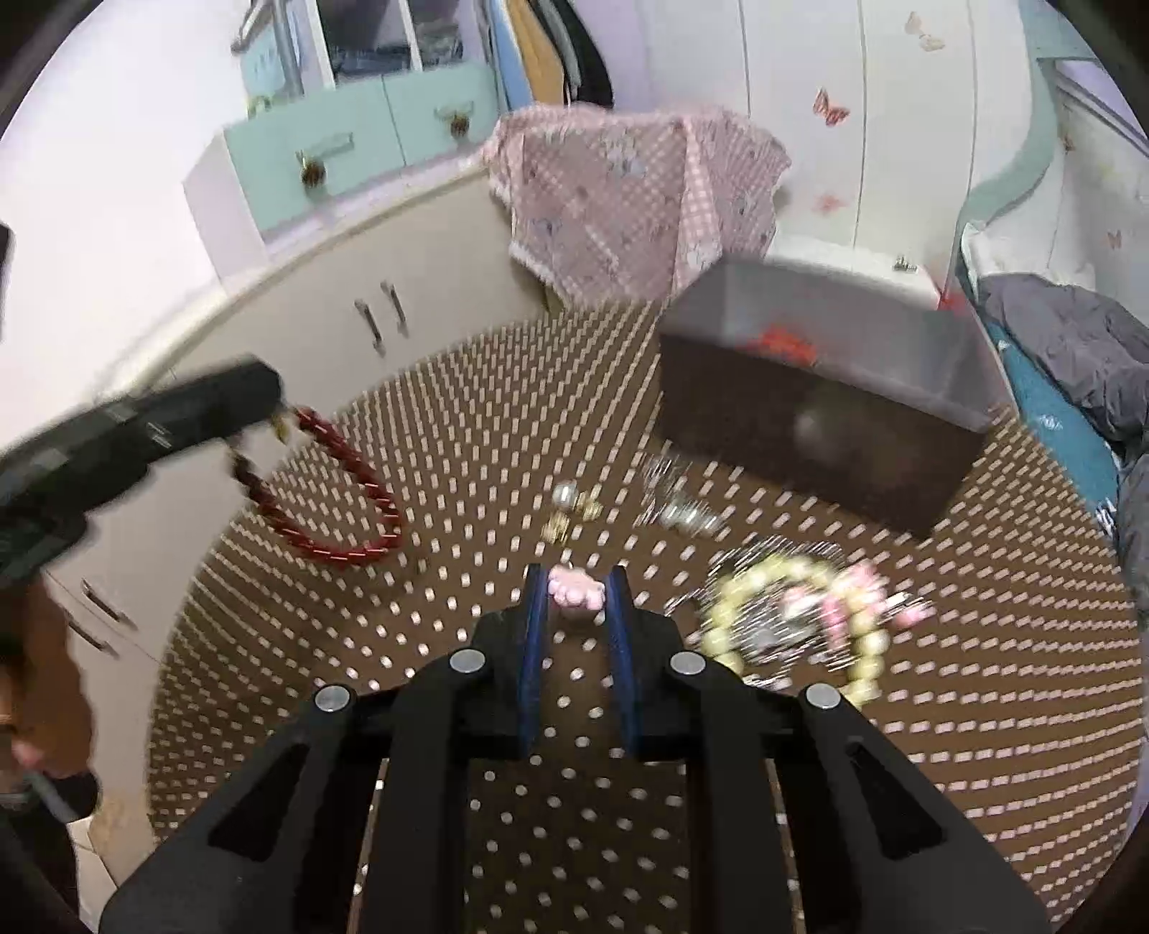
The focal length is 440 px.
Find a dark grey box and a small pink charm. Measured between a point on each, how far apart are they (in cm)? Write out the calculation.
Dark grey box: pixel (880, 429), depth ≈ 13.4 cm
Small pink charm: pixel (572, 588), depth ≈ 13.1 cm
Difference across the image ≈ 12.3 cm
Depth difference = 13.4 − 13.1 = 0.3 cm
Distance = √(difference across the image² + depth difference²) = √(12.3² + 0.3²) = 12.3 cm
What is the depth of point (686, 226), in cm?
75.6
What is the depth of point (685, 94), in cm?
106.1
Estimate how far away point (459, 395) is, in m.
0.275
